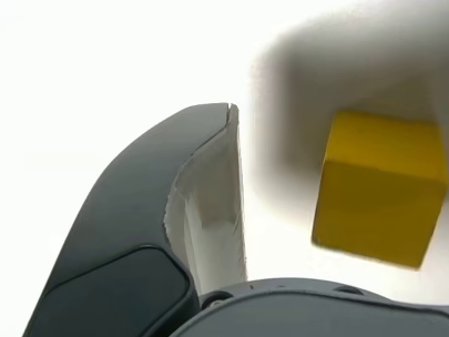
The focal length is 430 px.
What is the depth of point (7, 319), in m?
0.362
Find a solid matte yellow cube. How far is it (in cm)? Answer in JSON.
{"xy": [386, 175], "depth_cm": 14.3}
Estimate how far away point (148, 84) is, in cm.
19.7
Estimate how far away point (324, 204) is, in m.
0.155
